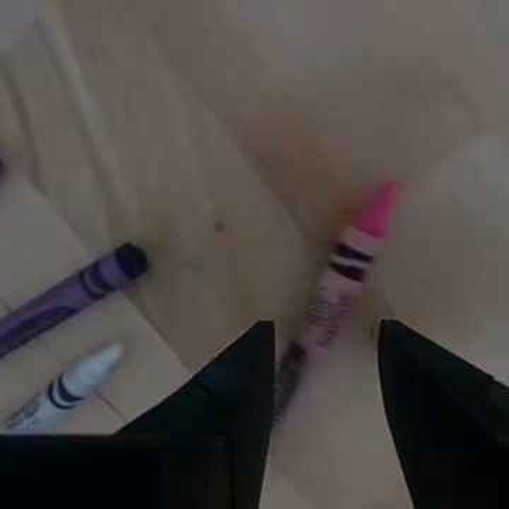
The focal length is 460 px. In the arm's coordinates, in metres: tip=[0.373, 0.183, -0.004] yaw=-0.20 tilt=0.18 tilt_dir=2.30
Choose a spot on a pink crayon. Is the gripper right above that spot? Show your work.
Pink crayon: pixel (342, 272)
Going straight down, the gripper lands at: (332, 326)
Offset right in the picture ≈ 0.002 m
Offset up in the picture ≈ 0.015 m
Picture right, in the arm's axes = (cos(yaw), sin(yaw)) = (cos(-0.20), sin(-0.20)) = (0.980, -0.199)
Picture up, in the arm's axes = (-sin(yaw), cos(yaw)) = (0.199, 0.980)
Move = offset right * picture right + offset up * picture up = 0.002 * (0.980, -0.199) + 0.015 * (0.199, 0.980) = (0.005, 0.014) m
New position = tip + move = (0.373, 0.183) + (0.005, 0.014) = (0.378, 0.197) m
Length of the move = sqrt(0.005^2 + 0.014^2) = 0.015 m
Lined up (within 0.02 m)? 0.015 < 0.02, so yes
